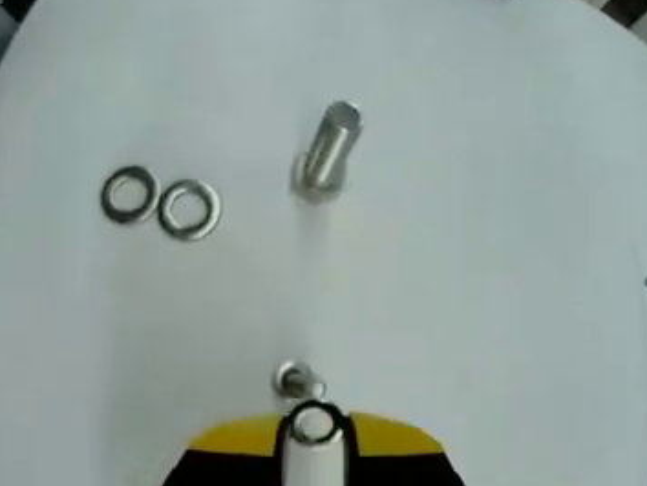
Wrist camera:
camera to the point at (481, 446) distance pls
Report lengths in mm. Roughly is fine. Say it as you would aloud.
two hundred two millimetres

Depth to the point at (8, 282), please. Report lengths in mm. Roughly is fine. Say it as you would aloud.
one hundred sixty-seven millimetres

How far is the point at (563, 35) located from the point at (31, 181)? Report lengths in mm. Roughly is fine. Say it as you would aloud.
five hundred seventy millimetres

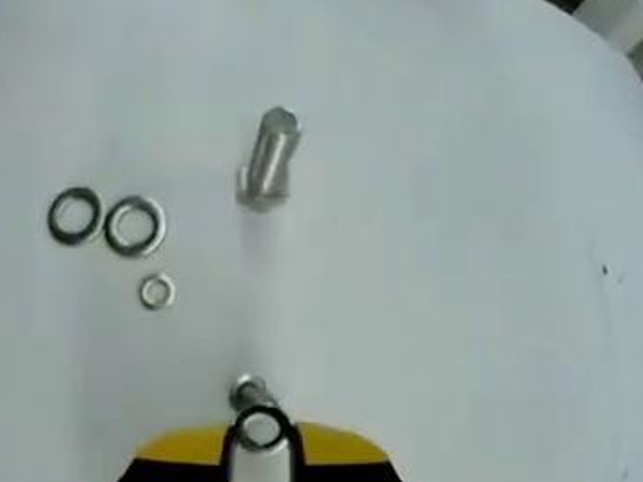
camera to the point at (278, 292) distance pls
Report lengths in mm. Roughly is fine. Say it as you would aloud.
two hundred four millimetres

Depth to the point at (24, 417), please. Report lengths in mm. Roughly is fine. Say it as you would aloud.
one hundred thirty-nine millimetres

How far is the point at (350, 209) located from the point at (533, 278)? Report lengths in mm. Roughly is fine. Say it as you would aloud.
one hundred fifty-nine millimetres

